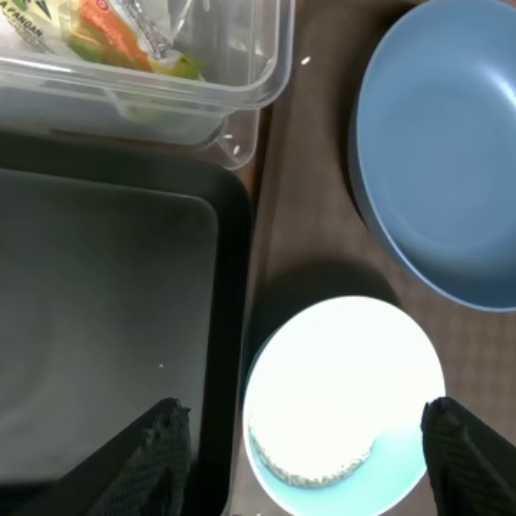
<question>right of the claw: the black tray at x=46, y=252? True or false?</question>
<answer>false</answer>
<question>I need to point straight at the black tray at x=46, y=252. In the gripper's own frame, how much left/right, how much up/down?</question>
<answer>To center the black tray at x=46, y=252 on the tool axis, the gripper moves 0.133 m to the left and 0.031 m down.</answer>
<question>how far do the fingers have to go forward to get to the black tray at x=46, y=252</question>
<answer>Ignoring sideways offset, the black tray at x=46, y=252 is ahead of the fingertips along the tool axis by 0.146 m.</answer>
